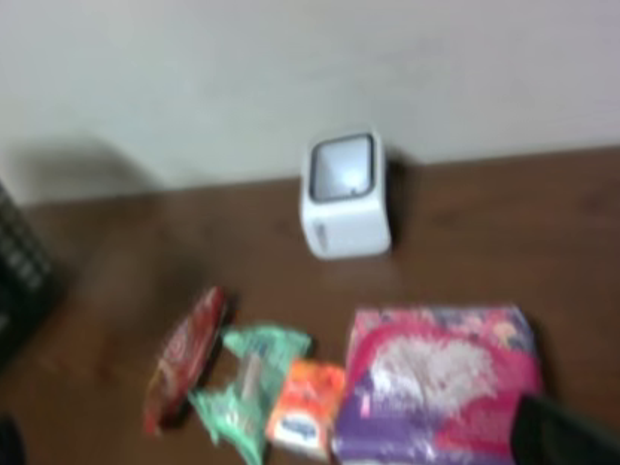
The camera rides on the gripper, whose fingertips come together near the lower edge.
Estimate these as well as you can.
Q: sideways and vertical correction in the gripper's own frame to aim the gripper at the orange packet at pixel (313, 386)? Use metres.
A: Right by 0.045 m and down by 0.176 m
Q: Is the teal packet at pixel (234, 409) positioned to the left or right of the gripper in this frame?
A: Left
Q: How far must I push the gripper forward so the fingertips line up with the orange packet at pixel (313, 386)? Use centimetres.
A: Around 23.9 cm
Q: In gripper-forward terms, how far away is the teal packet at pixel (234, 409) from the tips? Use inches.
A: Around 9.2 in
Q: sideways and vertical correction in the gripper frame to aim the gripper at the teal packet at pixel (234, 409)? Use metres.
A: Left by 0.018 m and down by 0.195 m
